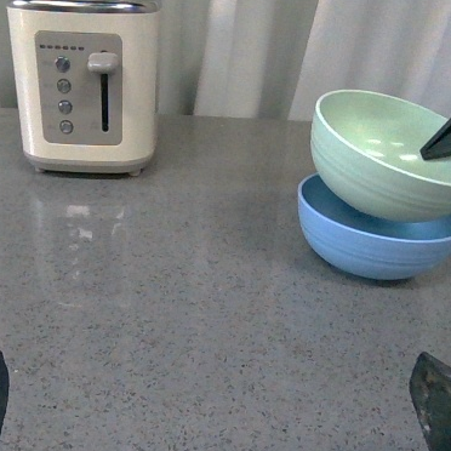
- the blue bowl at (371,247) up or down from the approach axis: down
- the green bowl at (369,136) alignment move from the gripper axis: right by 178 mm; down by 44 mm
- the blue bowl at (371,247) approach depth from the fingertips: 231 mm
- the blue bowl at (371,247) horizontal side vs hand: right
